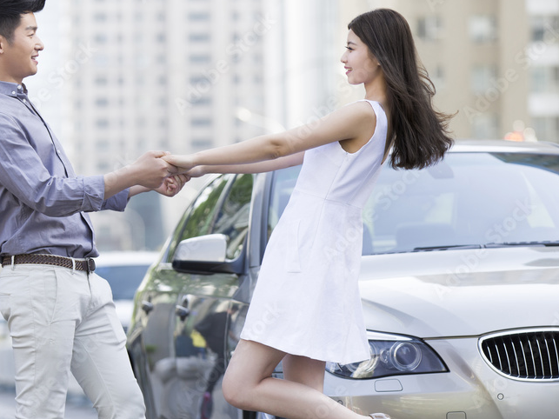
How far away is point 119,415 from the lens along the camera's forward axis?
13.6 ft

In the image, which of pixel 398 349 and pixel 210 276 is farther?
pixel 210 276

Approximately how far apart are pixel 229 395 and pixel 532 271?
134cm

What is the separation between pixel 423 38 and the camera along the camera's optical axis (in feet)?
215

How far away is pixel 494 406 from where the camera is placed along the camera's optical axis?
4.04m

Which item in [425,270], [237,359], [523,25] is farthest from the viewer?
[523,25]

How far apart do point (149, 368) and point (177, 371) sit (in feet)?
1.51

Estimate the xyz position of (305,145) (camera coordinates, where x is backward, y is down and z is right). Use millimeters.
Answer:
(-3834, -196, 80)

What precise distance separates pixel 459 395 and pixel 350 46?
3.91 feet

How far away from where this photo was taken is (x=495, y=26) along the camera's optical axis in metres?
65.7

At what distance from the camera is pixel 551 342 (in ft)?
13.6

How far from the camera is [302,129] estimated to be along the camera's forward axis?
151 inches

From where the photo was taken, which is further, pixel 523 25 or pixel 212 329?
pixel 523 25

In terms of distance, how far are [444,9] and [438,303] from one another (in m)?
62.8

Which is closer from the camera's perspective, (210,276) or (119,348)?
(119,348)

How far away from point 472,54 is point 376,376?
62.5 metres

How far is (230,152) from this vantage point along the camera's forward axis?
3929 millimetres

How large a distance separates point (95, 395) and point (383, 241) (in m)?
1.56

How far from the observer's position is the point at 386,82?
13.2 feet

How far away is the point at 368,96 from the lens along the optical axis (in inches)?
161

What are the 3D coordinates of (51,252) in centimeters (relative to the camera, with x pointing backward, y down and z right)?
(-408, 14, -75)

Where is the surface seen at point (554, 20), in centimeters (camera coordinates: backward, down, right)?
(-6517, -985, 1431)

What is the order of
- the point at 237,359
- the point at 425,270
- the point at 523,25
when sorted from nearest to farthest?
the point at 237,359 < the point at 425,270 < the point at 523,25
